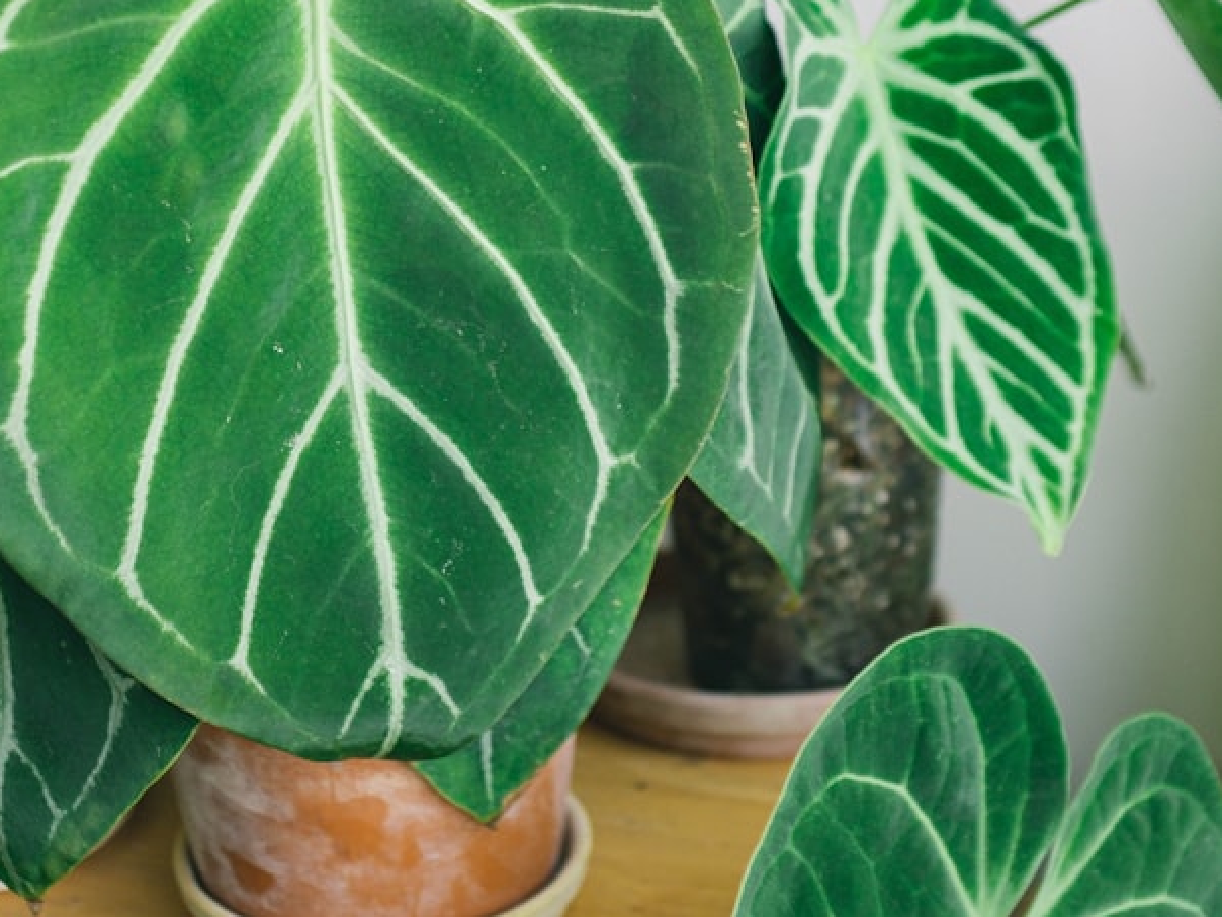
Q1. Which of the plant pot drainage saucer at (692, 709) and the green leaf at (320, 189) is at the front, depth-wise?
A1. The green leaf.

Q2. What's the spatial distance between the green leaf at (320, 189) and the plant pot drainage saucer at (692, 709)? Say it as you would aloud.
A2. Three hundred thirty-eight millimetres.

